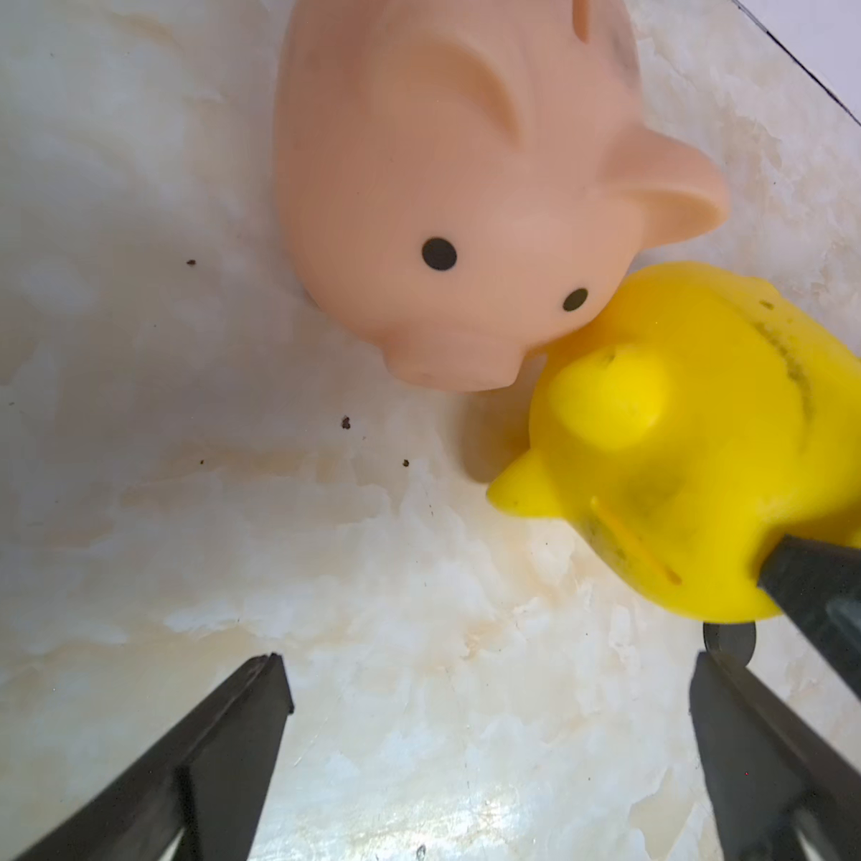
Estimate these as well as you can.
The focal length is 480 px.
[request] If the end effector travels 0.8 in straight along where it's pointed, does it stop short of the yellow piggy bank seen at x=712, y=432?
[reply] Yes
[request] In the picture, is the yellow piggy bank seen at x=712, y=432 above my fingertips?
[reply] Yes
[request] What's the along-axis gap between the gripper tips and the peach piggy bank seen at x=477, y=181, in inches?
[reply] 1.8 in
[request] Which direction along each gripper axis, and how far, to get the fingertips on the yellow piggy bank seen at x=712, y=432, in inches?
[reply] 2.4 in right; 1.1 in up; 1.9 in forward
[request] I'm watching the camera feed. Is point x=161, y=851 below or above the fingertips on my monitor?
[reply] Below
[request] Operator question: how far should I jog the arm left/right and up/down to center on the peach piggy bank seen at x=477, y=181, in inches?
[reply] 0.1 in left; 3.3 in up
